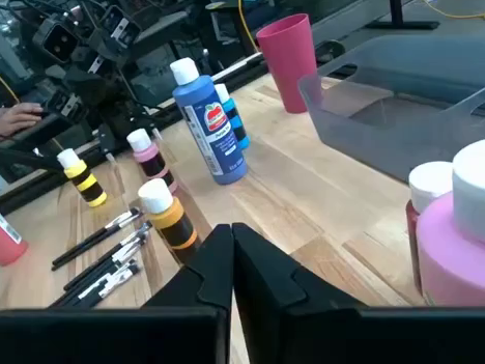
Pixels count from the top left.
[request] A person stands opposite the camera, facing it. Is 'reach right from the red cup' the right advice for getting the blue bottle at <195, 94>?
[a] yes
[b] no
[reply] [a]
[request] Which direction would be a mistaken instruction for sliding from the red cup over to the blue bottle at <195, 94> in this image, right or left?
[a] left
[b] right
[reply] [b]
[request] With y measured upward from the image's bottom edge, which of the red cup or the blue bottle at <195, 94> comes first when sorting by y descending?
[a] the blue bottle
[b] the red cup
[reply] [b]
